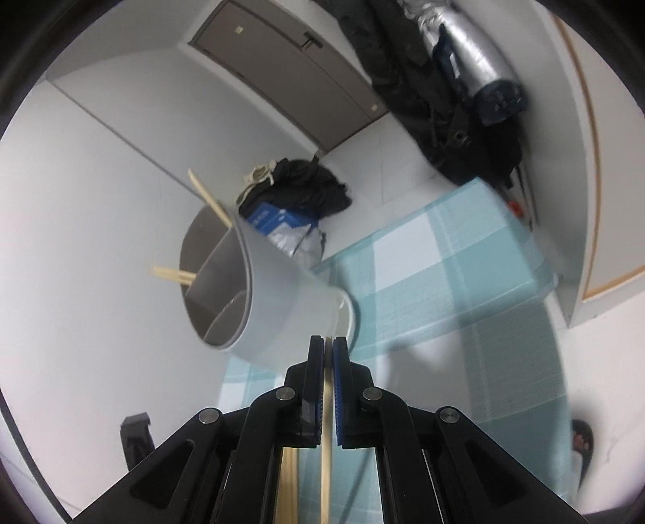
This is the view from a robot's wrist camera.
[request] Distance from camera: which is greater, the surface at (x=383, y=150) or the surface at (x=141, y=400)?
[reply] surface at (x=383, y=150)
[request] what depth is the surface at (x=255, y=98) at
Measure in m. Digits only.
[reply] 1.86
[request] Estimate depth: the surface at (x=435, y=368). Measure in m. Digits only.
[reply] 0.16
[request] what is distance of the surface at (x=385, y=175) to the camera
Measure in m. Digits only.
[reply] 1.27
[request] Could you estimate how far the surface at (x=218, y=123) is from the camera (m)? Digits only.
[reply] 1.49
[request] is the camera less than 0.03 metres away from the surface at (x=281, y=421)
[reply] no
[request] What is the true 3D distance from the surface at (x=435, y=368) to the surface at (x=255, y=98) (m)? Digits only.
[reply] 2.61
